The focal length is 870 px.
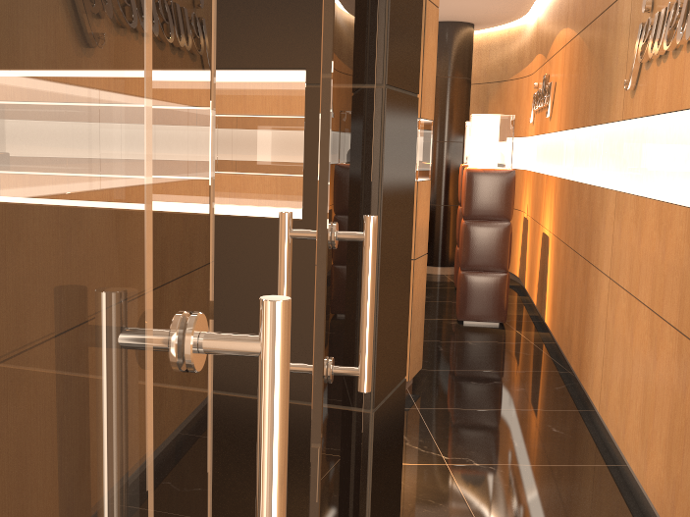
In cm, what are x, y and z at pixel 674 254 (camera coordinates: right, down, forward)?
(142, -2, 378)

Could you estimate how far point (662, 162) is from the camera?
412 centimetres

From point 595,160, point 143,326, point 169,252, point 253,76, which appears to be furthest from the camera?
point 595,160

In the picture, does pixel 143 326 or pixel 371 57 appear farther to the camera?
pixel 371 57

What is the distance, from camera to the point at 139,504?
57cm

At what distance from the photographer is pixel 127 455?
539 millimetres

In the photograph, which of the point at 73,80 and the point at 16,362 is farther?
the point at 73,80

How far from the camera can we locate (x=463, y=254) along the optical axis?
8.31m

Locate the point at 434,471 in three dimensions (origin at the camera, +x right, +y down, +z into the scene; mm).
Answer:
(464, 1108, 4507)

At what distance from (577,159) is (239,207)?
479cm

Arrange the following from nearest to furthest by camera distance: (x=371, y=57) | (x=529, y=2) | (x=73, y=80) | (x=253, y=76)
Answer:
1. (x=73, y=80)
2. (x=371, y=57)
3. (x=253, y=76)
4. (x=529, y=2)

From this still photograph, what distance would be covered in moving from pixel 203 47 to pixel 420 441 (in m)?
4.49

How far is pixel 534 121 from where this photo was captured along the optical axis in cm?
1012

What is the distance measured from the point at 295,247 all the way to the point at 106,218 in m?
1.91

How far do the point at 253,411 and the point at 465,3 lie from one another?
8358mm

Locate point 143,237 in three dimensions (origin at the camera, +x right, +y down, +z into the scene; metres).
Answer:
(-0.13, -0.01, 0.55)

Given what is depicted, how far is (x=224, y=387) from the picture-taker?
251 centimetres

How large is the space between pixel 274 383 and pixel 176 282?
0.35 feet

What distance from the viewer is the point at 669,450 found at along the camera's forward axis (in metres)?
3.69

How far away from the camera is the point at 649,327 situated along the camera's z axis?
4161 mm

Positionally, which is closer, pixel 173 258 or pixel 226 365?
pixel 173 258

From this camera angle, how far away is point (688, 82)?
12.2 ft

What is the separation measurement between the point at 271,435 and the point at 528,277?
943cm
